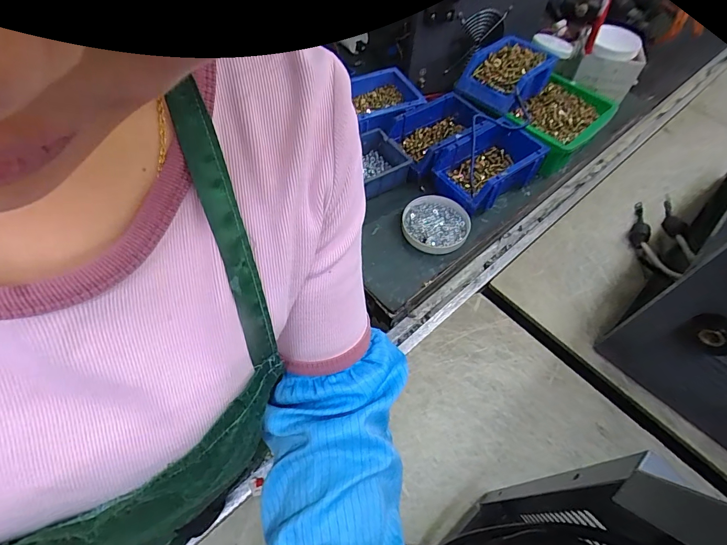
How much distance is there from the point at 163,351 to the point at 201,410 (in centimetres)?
3.9

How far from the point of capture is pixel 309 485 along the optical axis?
25.8 cm

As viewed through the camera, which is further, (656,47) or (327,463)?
(656,47)

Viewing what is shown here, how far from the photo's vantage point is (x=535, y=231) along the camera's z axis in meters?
0.652

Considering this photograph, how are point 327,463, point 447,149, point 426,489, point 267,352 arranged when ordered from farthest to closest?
1. point 447,149
2. point 426,489
3. point 327,463
4. point 267,352

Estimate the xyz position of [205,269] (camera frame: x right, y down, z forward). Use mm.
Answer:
(-77, -2, 191)

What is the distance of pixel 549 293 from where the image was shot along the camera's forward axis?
0.594 metres

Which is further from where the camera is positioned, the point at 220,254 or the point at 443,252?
the point at 443,252

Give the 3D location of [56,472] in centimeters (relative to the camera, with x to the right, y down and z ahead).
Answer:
(-14.1, 9.2, 18.1)

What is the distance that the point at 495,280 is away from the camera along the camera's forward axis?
59.9cm

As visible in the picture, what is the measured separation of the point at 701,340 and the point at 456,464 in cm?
29.1

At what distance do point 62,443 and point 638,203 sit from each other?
81.9 cm

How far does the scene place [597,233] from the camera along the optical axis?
2.135 feet

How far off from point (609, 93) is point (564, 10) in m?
0.359

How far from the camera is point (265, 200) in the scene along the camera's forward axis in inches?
7.74

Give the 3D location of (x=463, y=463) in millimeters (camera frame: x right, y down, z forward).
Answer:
(117, 222, 458)

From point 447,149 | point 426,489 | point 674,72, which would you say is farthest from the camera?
point 674,72

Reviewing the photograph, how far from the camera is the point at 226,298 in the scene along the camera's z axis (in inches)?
7.83

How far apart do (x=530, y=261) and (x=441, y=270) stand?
150 millimetres

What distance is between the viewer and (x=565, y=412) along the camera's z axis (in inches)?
19.65

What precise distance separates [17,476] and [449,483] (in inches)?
15.67

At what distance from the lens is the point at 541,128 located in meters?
0.664

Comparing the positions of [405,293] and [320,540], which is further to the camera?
[405,293]
